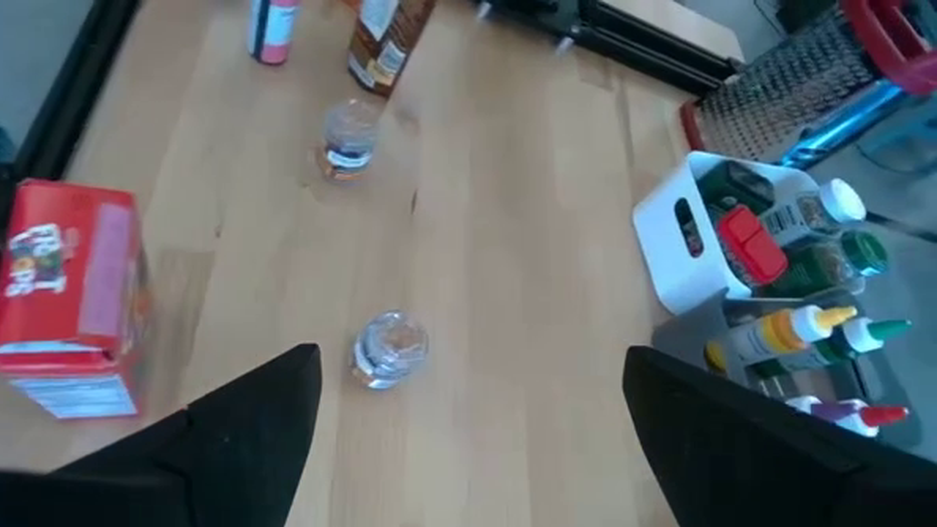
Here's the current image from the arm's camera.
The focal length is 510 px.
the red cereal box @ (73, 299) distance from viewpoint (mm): 184
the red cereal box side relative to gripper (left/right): left
